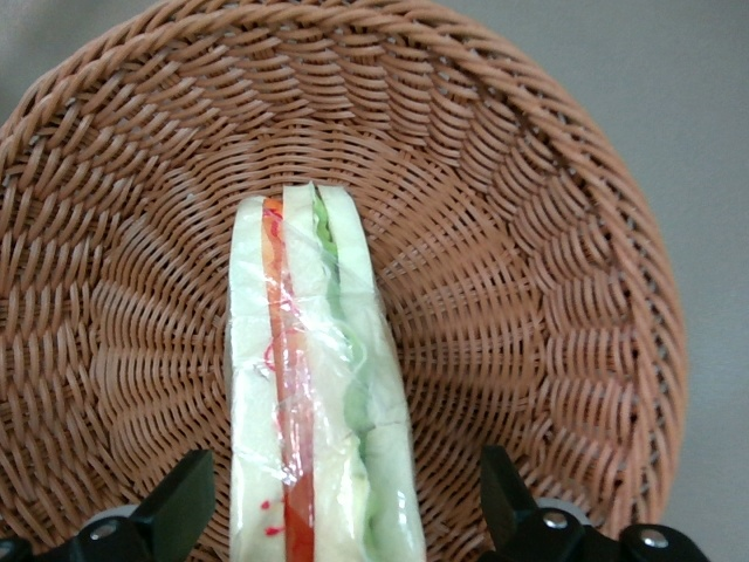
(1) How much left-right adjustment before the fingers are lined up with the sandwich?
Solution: Around 0.2 inches to the left.
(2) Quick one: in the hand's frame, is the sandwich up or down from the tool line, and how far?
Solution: That's 1.2 inches up, gripper frame.
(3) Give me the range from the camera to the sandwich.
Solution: It's about 4.8 inches away.
